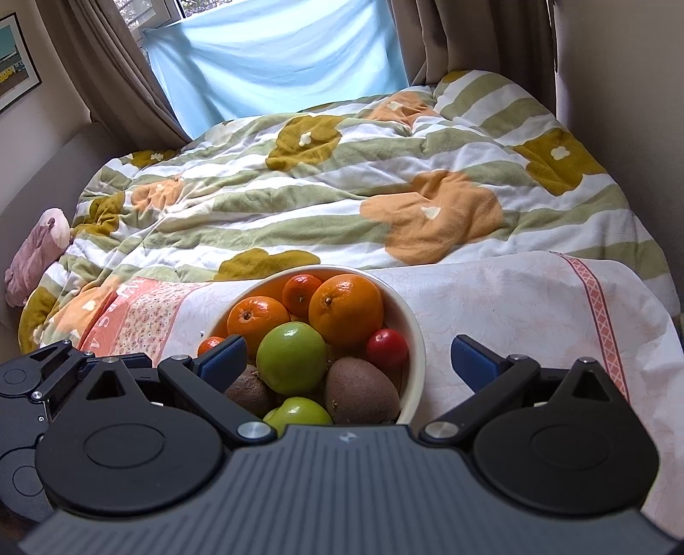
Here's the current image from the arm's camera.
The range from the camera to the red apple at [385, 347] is 0.221m.
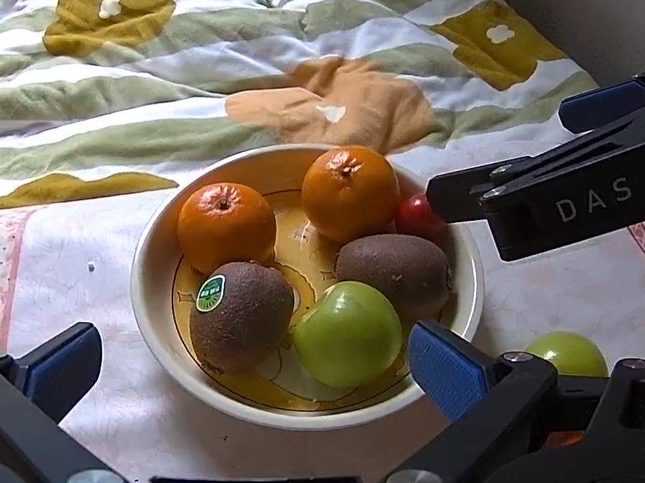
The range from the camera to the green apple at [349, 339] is 0.248m.
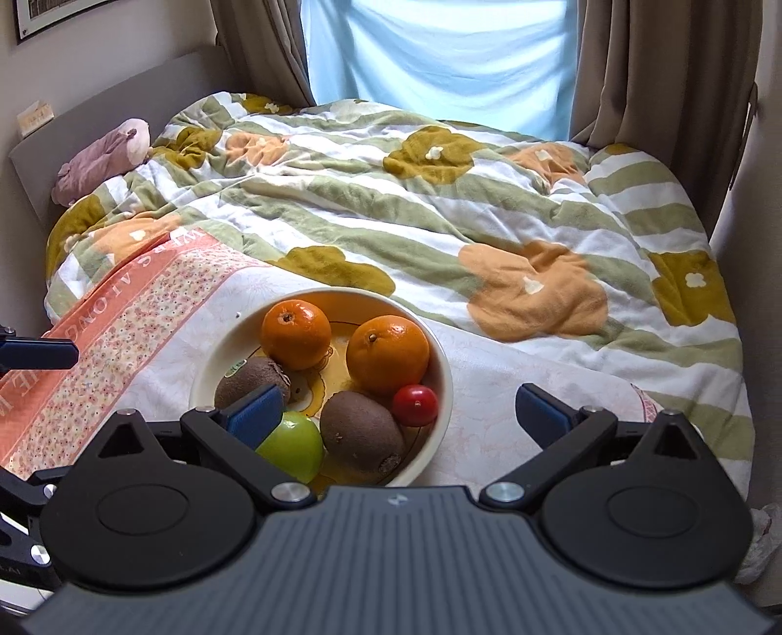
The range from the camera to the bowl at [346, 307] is 0.321m.
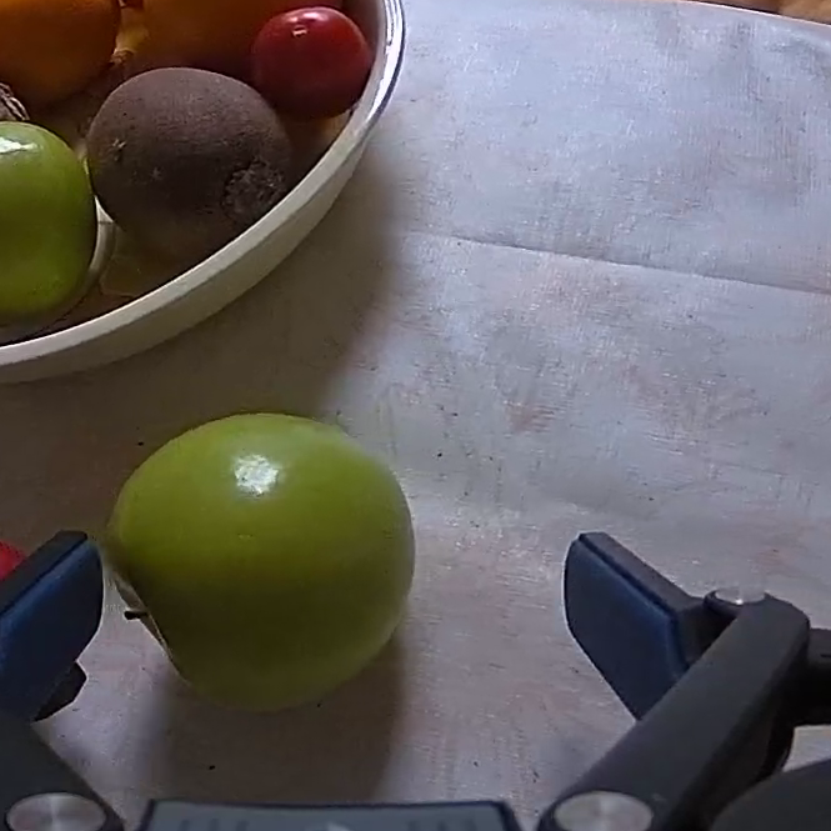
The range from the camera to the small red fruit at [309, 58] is 0.232m.
